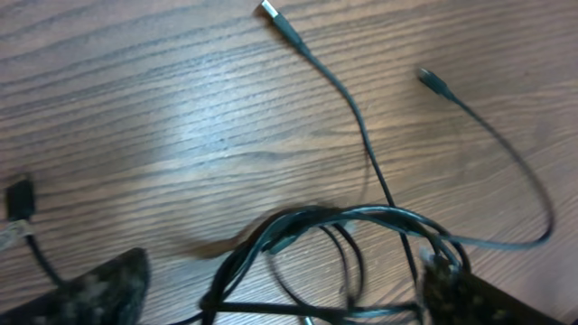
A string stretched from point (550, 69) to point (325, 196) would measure 14 in.
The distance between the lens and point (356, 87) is 10 in.
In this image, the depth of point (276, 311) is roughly 9 in.
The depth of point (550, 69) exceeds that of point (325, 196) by 5 in.
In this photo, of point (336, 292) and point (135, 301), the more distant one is point (336, 292).
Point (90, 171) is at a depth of 7 in.
